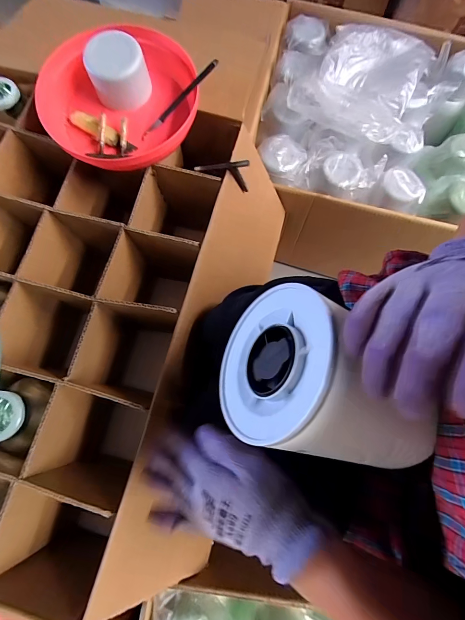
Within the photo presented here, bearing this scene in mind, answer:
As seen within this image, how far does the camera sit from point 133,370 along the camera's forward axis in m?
0.57

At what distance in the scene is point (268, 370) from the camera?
0.25 meters

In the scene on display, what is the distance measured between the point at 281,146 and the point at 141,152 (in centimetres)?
31.2

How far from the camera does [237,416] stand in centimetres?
25.9

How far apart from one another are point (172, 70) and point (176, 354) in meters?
0.46

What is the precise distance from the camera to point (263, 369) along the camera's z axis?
10.00 inches

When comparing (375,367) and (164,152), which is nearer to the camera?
(375,367)

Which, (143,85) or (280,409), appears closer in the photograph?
(280,409)

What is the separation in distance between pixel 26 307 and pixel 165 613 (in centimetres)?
47.2

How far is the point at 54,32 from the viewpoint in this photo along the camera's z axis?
0.65m

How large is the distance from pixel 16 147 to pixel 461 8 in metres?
1.41

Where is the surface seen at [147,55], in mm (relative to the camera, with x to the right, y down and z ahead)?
(-140, -421, 514)

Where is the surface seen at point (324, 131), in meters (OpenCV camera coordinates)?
(0.209, -0.406, 0.709)

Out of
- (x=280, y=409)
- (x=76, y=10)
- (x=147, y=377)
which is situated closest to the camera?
(x=280, y=409)

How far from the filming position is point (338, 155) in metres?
0.68

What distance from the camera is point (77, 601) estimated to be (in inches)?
13.87

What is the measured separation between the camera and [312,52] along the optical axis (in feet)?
2.75

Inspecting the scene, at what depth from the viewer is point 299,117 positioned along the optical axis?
70.8 cm

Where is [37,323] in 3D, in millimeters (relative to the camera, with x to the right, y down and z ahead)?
(-297, 21, 472)

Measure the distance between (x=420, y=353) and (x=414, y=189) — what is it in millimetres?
649

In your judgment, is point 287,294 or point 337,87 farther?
point 337,87

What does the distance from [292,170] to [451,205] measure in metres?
0.34

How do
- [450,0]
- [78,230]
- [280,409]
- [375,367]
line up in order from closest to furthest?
1. [375,367]
2. [280,409]
3. [78,230]
4. [450,0]
